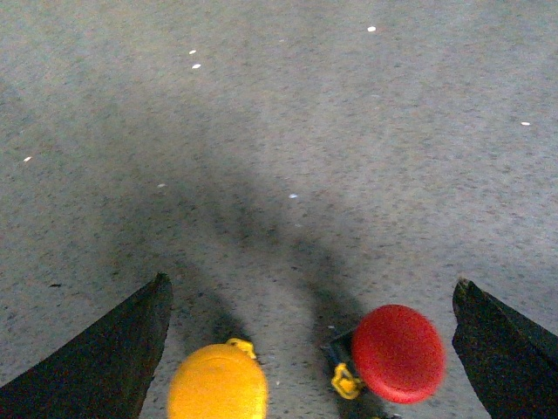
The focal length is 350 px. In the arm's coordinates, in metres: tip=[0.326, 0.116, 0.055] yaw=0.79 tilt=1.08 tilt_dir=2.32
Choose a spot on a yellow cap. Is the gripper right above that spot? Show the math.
Yellow cap: at (220, 383)
Going straight down, the gripper lands at: (273, 359)
Gap right in the image ≈ -0.026 m
Gap up in the image ≈ -0.022 m
Image right, in the arm's axes = (cos(yaw), sin(yaw)) = (cos(0.79), sin(0.79)) = (0.704, 0.710)
Image up, in the arm's axes = (-sin(yaw), cos(yaw)) = (-0.710, 0.704)
Move = gap right × image right + gap up × image up = -0.026 × (0.704, 0.710) + (-0.022) × (-0.710, 0.704) = (-0.003, -0.034) m
Goal = tip + move = (0.326, 0.116) + (-0.003, -0.034) = (0.323, 0.082) m
Length of the move = √((-0.003)² + (-0.034)²) = 0.034 m
Lined up (within 0.02 m)? 0.034 ≥ 0.02, so no
